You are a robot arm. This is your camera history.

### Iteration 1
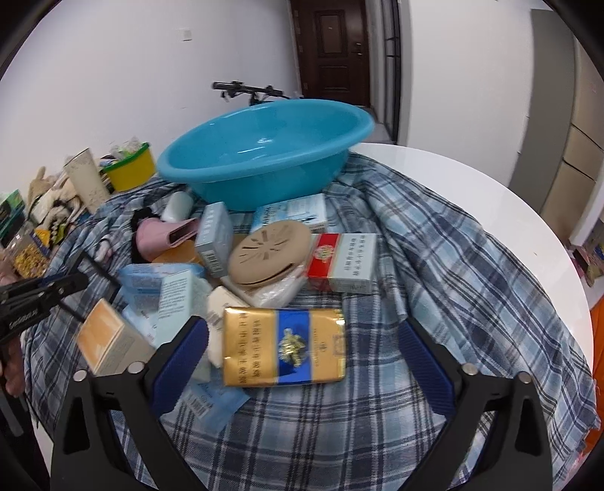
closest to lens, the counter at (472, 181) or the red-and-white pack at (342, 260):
the red-and-white pack
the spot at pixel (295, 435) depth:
13.4 cm

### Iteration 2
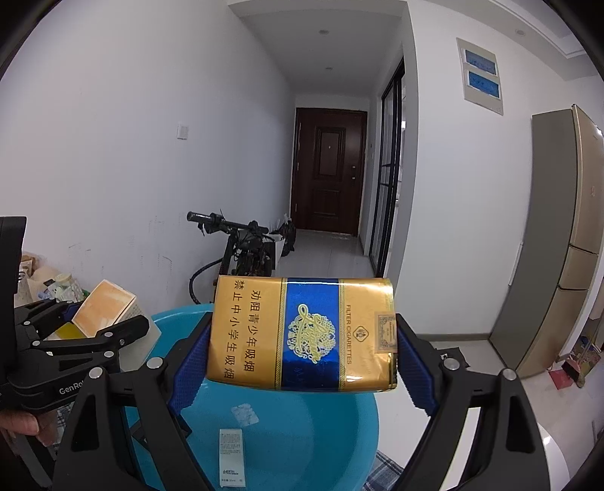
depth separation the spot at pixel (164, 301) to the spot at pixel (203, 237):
34.5 cm
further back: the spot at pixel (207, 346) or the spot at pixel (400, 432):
the spot at pixel (400, 432)

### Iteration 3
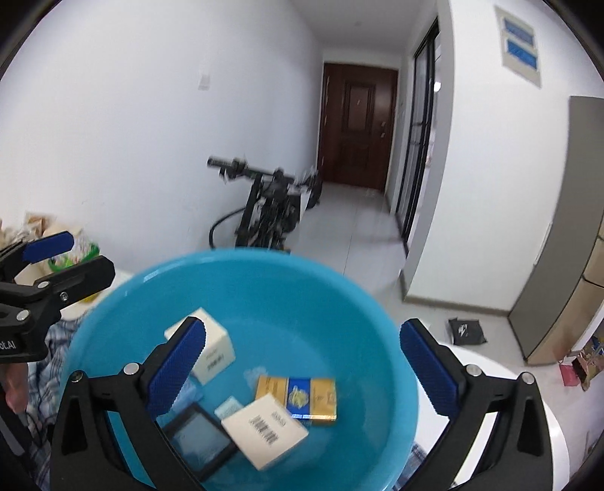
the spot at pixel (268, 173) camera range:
91.0 cm
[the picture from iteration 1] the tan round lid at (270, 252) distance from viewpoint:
18.6 cm
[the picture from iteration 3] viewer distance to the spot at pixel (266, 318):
31.8 cm
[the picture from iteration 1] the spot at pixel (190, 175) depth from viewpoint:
22.3 cm
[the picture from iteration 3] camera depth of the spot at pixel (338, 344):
24.9 cm
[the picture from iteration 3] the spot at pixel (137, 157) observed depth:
68.4 cm
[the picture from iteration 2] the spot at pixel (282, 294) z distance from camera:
10.8 cm
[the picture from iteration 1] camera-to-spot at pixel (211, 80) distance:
111.6 cm
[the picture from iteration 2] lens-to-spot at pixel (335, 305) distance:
10.4 cm
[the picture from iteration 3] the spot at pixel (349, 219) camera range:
262.7 cm
